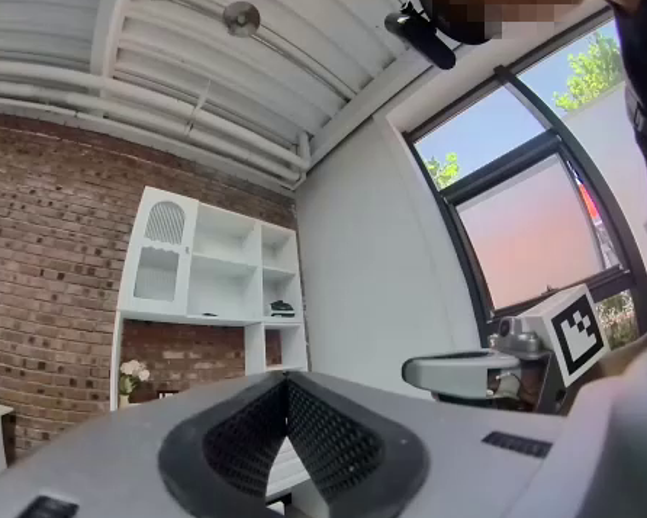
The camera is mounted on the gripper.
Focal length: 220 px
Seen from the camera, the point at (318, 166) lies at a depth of 2.2 m.
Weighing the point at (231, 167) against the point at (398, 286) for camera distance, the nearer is the point at (398, 286).
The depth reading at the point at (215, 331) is 1.3 m.
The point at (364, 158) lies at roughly 1.8 m from the camera.
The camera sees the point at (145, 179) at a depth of 1.2 m.
